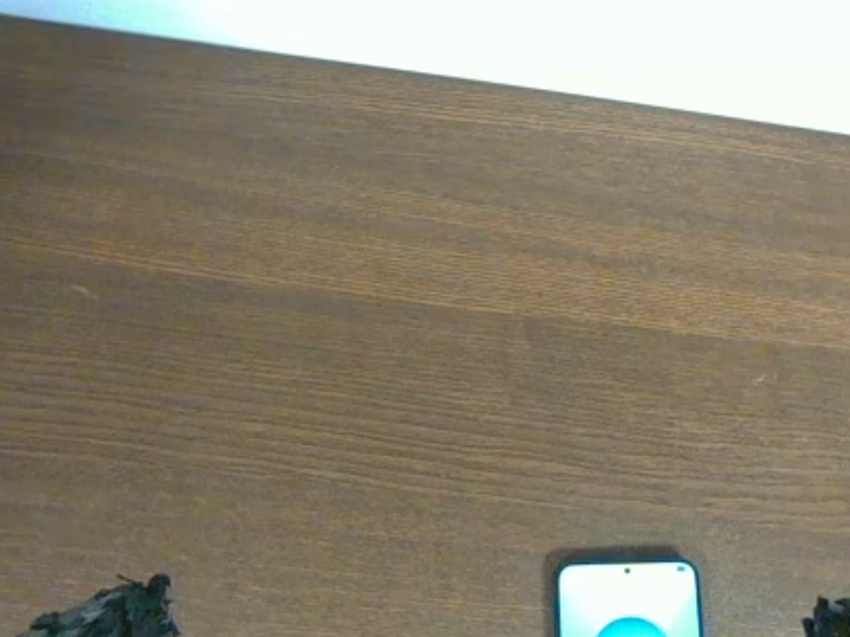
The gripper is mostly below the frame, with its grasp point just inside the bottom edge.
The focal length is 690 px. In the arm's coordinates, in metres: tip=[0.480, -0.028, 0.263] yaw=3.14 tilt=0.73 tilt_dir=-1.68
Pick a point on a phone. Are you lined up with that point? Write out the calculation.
Phone: at (631, 625)
Spot straight below the gripper: (450, 588)
Gap right in the image ≈ 0.092 m
Gap up in the image ≈ -0.018 m
Image right, in the arm's axes = (cos(yaw), sin(yaw)) = (cos(3.14), sin(3.14)) = (-1.000, 0.002)
Image up, in the arm's axes = (-sin(yaw), cos(yaw)) = (-0.002, -1.000)
Move = gap right × image right + gap up × image up = 0.092 × (-1.000, 0.002) + (-0.018) × (-0.002, -1.000) = (-0.092, 0.018) m
New position = tip + move = (0.480, -0.028) + (-0.092, 0.018) = (0.388, -0.010) m
Length of the move = √((-0.092)² + 0.018²) = 0.094 m
Lined up (within 0.02 m)? 0.094 ≥ 0.02, so no
